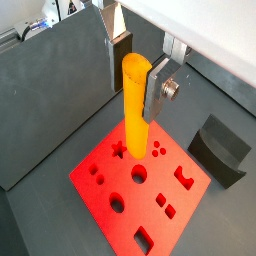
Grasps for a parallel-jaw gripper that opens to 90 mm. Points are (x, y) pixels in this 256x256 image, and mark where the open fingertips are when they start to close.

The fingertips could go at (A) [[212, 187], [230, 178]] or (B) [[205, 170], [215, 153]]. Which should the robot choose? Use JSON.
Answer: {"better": "B", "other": "finger_hits_object"}

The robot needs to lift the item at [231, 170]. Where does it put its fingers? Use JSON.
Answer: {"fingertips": [[197, 160], [211, 145]]}

